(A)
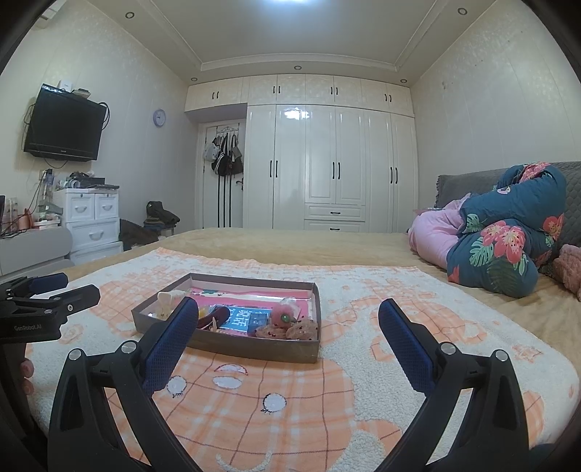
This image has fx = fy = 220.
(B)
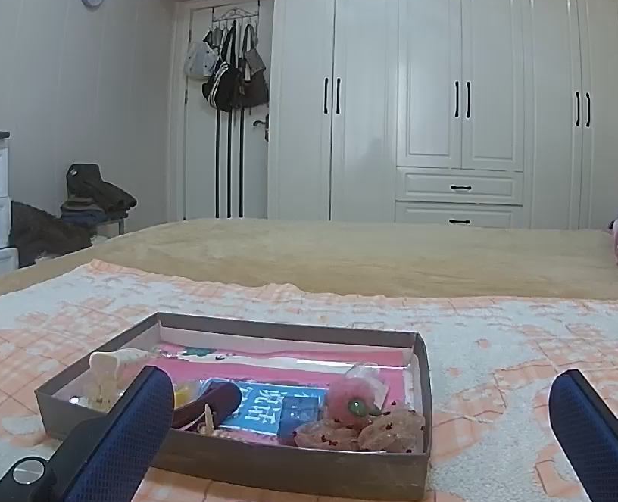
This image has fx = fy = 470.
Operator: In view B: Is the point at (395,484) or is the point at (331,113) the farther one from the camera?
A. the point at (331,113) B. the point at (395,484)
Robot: A. the point at (331,113)
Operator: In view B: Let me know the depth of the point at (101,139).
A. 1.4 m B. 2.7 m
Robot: B. 2.7 m
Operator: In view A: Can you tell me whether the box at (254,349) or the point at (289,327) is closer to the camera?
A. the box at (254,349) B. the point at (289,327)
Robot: A. the box at (254,349)
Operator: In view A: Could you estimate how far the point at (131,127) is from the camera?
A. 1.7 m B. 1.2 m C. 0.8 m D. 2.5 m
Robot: A. 1.7 m
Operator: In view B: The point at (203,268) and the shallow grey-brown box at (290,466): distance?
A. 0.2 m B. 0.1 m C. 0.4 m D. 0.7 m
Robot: D. 0.7 m
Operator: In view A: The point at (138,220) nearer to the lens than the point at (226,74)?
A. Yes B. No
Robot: A. Yes
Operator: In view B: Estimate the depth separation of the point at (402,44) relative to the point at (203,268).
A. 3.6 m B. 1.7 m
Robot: B. 1.7 m
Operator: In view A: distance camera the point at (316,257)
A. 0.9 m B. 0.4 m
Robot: A. 0.9 m
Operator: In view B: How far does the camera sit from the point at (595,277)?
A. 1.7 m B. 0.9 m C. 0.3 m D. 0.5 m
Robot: B. 0.9 m
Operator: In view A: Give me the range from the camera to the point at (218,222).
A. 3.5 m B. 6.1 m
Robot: A. 3.5 m
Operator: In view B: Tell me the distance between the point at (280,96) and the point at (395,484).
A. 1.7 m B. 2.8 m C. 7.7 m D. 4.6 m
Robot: B. 2.8 m
